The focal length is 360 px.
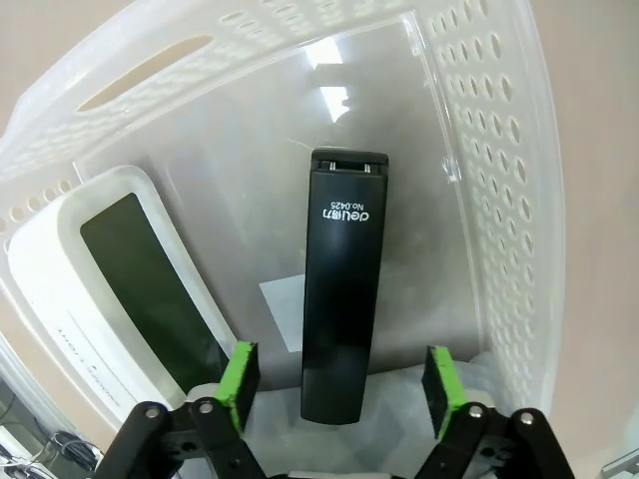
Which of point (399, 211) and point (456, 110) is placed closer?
point (456, 110)

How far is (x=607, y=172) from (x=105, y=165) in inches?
10.74

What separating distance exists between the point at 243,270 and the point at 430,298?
4.05 inches

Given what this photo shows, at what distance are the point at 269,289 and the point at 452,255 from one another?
99 millimetres

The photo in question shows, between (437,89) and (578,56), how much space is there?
3.12 inches

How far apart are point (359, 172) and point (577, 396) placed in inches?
10.32

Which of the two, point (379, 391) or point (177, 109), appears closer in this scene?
point (177, 109)

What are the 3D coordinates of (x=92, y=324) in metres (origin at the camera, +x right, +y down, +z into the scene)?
(-0.094, 0.032, 0.127)

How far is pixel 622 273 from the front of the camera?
17.3cm

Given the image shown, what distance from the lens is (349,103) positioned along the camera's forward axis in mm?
149

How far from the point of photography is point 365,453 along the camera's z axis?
157 millimetres

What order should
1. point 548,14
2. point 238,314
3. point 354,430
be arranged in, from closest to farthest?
point 548,14 < point 354,430 < point 238,314

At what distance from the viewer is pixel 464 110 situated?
13.0cm

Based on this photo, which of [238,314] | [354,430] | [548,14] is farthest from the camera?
[238,314]

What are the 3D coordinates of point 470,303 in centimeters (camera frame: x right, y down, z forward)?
(8.4, 3.2, 18.9)

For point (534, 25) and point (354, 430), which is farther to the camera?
point (354, 430)

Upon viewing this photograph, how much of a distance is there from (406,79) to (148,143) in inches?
5.02

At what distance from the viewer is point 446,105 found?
0.479 feet

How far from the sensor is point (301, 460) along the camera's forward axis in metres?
0.163

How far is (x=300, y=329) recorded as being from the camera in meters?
0.205

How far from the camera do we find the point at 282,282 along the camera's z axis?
0.629 ft

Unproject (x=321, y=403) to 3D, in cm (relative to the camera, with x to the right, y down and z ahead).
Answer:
(0.1, 7.6, 16.3)

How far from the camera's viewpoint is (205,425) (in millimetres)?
89
